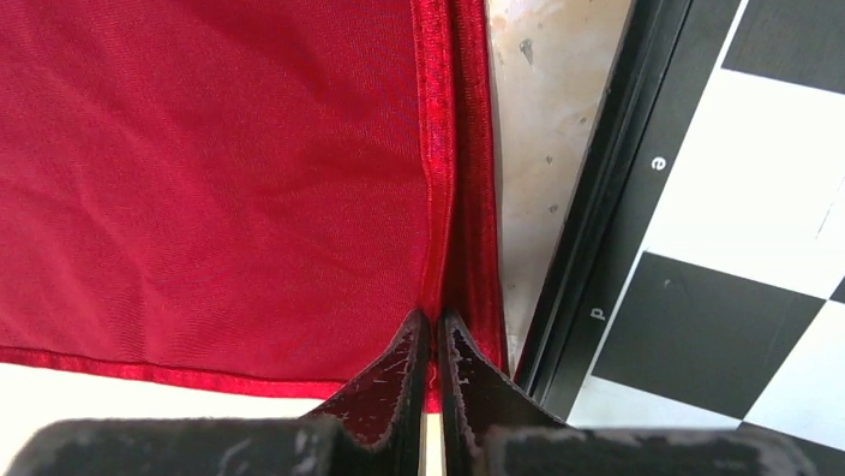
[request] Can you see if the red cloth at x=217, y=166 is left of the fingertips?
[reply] yes
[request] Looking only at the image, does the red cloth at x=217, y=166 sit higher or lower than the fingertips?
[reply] higher
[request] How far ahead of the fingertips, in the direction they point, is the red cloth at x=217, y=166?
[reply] 2.7 cm
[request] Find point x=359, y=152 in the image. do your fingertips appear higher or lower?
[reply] lower
